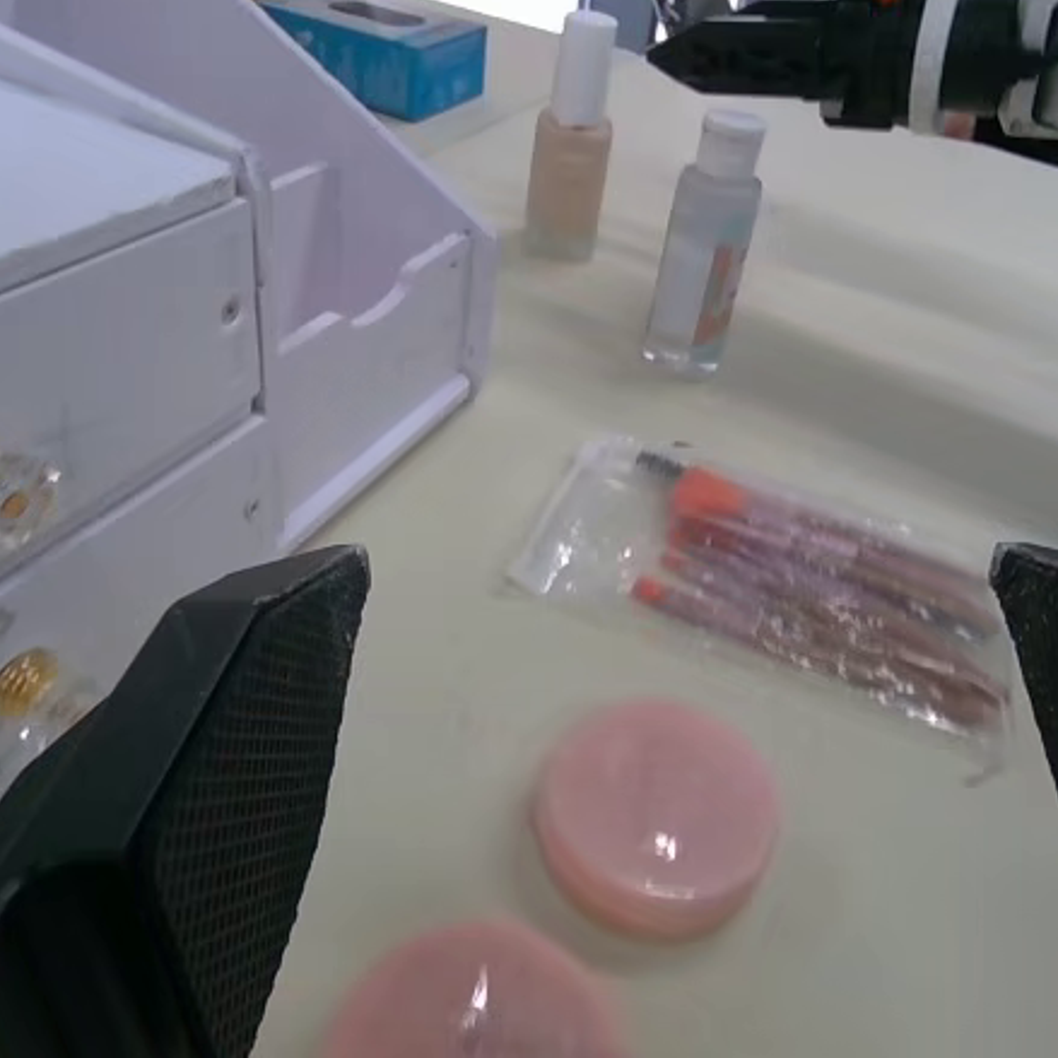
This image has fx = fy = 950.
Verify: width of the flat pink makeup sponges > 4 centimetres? Yes.
